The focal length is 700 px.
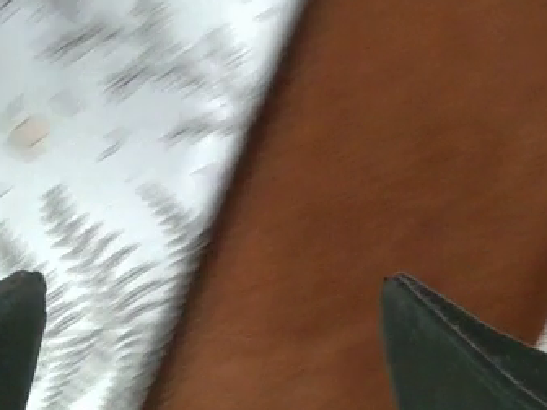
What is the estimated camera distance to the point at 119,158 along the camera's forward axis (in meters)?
0.21

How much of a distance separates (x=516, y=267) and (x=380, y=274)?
65 millimetres

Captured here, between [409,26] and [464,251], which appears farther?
[464,251]

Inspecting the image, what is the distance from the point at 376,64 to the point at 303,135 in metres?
0.03

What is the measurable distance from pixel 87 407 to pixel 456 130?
163 mm

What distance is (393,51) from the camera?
0.776 ft

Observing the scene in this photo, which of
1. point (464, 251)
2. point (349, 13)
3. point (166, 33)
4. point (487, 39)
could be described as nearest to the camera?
point (166, 33)

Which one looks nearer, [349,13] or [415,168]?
[349,13]

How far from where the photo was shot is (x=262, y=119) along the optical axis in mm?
230

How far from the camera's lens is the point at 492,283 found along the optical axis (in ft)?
0.95

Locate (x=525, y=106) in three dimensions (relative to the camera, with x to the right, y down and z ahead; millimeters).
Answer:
(93, -37, 266)

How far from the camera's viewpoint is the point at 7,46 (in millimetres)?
190

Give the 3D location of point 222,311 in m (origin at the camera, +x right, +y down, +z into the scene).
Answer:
(-0.019, 0.038, 0.251)

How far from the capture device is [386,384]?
0.29 meters

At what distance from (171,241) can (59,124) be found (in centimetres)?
5.5

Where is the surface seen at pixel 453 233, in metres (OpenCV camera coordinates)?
(0.067, 0.011, 0.270)

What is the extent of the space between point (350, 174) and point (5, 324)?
0.15m

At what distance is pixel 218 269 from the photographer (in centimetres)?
24.4

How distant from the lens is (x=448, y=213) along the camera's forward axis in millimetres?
266

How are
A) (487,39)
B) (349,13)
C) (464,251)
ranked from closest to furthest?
(349,13) → (487,39) → (464,251)

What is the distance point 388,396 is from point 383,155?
0.359 feet

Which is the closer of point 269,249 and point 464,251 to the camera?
point 269,249

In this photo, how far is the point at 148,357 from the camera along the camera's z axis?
0.806 ft
